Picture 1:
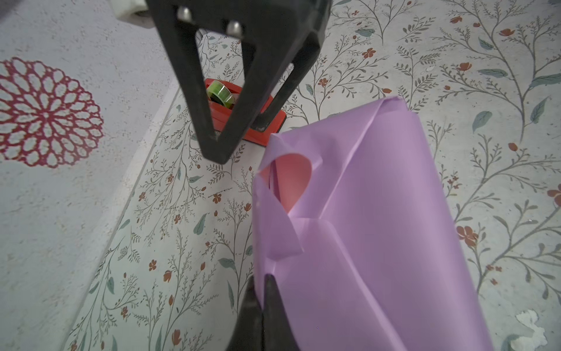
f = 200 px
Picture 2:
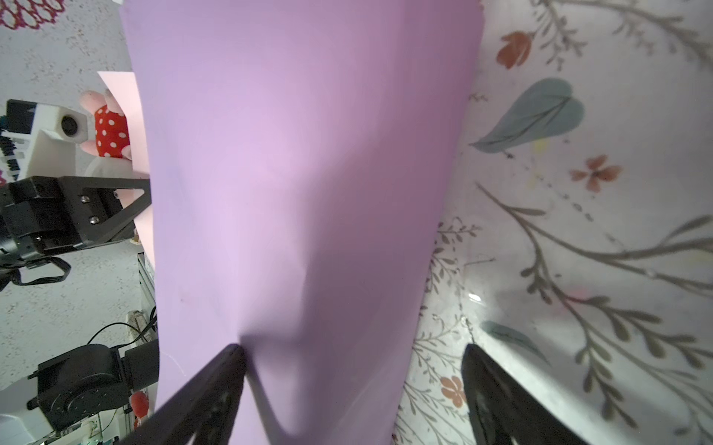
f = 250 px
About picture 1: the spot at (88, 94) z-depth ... 15.2 inches
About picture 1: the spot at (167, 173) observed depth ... 15.3 inches
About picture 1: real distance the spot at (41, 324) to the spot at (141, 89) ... 17.9 inches
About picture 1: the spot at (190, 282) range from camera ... 10.5 inches
